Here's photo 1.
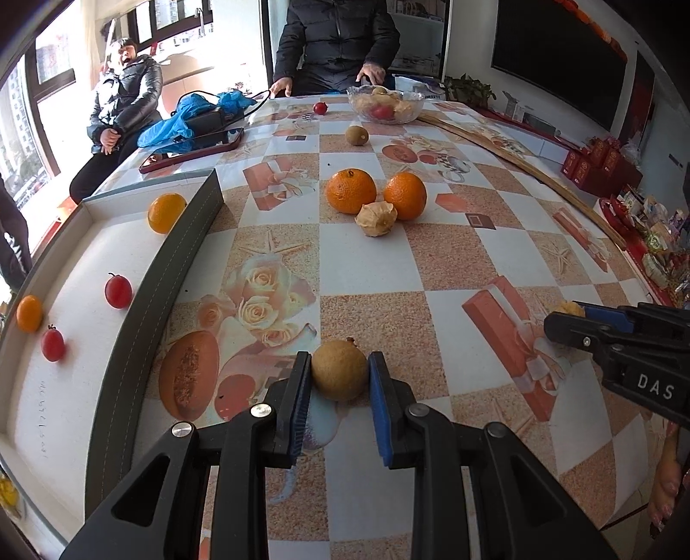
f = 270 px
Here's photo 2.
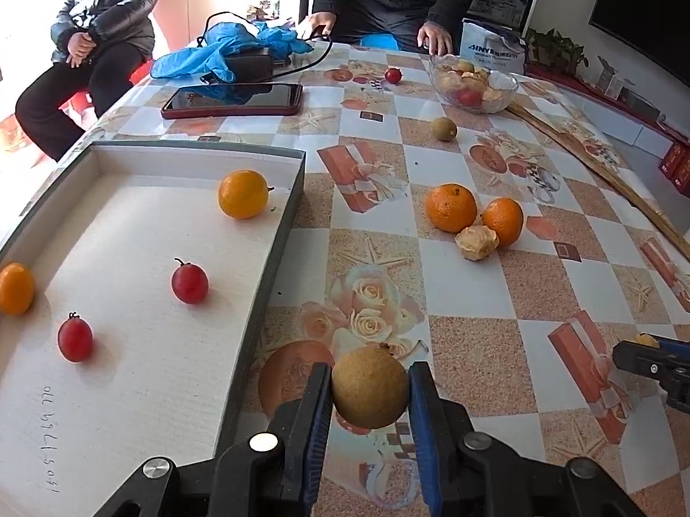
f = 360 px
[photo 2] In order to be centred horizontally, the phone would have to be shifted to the right.
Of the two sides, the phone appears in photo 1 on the left.
